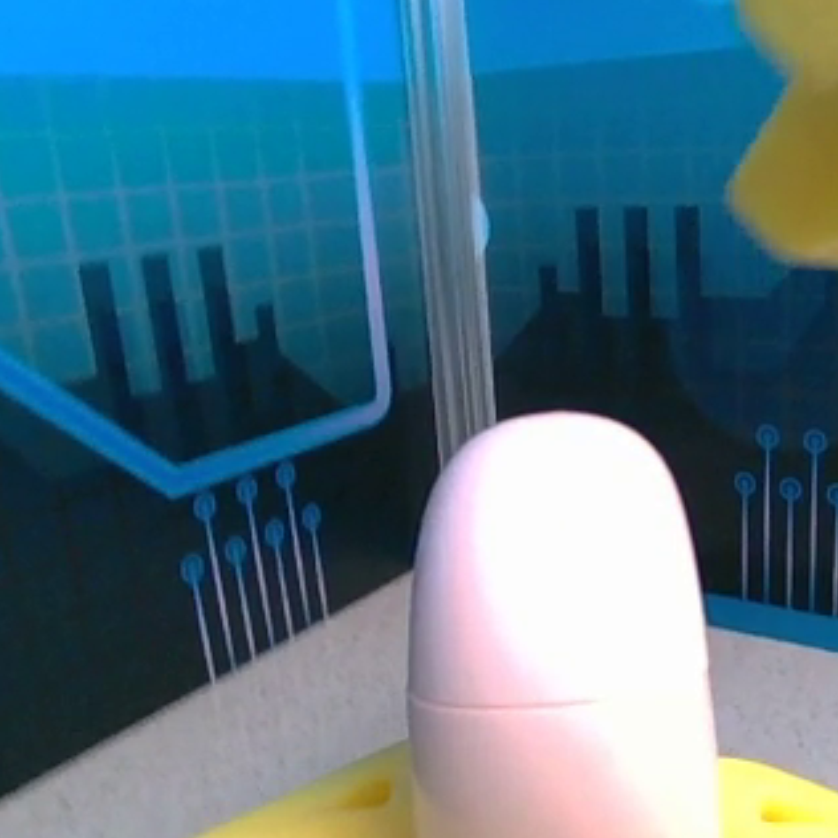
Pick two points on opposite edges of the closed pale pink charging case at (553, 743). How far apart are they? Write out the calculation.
Real size ≈ 1.9 cm
Edges: (413, 754), (714, 731)
Apparent size = √((714 - 413)² + (754 - 731)²) = 302 px
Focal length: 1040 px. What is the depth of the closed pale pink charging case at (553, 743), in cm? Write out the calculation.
Distance = focal length · real size / apparent size = 1040 · 1.9 / 302 = 6.5 cm
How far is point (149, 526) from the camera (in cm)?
66.4
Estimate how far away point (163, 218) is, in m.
0.650
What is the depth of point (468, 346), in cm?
86.8
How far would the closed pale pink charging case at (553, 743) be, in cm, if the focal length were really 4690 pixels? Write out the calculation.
Distance = focal length · real size / apparent size = 4690 · 1.9 / 302 = 29.5 cm
